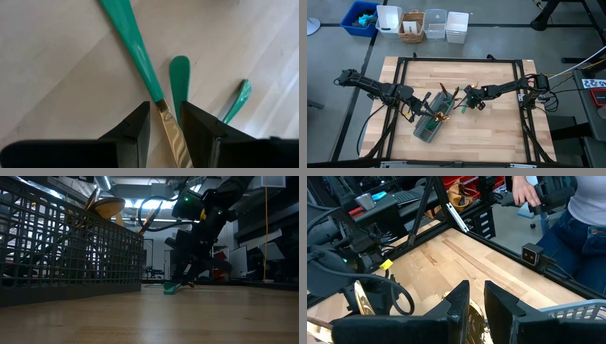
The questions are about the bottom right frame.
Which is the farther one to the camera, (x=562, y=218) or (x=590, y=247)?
(x=562, y=218)

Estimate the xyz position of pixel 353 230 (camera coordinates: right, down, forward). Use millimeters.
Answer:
(-359, -106, 514)

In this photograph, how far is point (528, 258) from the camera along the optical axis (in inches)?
15.49

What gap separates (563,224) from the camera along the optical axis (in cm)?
68.6

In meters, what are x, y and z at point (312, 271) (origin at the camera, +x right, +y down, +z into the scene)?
(-0.206, 0.015, 0.213)

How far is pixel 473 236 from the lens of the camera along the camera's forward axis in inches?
24.04

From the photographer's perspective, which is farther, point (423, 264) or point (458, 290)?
point (423, 264)

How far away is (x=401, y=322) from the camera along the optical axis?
0.04 m

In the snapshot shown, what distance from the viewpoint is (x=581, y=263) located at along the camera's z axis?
0.68 meters

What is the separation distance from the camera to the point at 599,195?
20.17 inches

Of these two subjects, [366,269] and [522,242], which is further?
[522,242]

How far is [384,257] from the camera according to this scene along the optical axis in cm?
64.4

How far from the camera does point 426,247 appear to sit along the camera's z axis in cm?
65.2

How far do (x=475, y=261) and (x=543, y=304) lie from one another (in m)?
0.23

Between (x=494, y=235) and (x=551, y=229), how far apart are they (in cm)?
29.1

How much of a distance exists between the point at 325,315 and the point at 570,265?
985 millimetres

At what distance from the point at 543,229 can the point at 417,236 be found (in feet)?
2.65

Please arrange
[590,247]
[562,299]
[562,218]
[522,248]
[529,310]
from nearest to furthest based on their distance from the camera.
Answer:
[529,310], [562,299], [522,248], [590,247], [562,218]

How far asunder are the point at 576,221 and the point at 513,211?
6.156 ft

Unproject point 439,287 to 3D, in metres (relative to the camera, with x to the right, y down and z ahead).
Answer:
(-0.055, 0.078, 0.448)

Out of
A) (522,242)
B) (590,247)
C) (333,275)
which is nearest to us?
(333,275)

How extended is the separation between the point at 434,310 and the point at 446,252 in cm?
51.9

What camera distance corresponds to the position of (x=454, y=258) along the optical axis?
537 mm
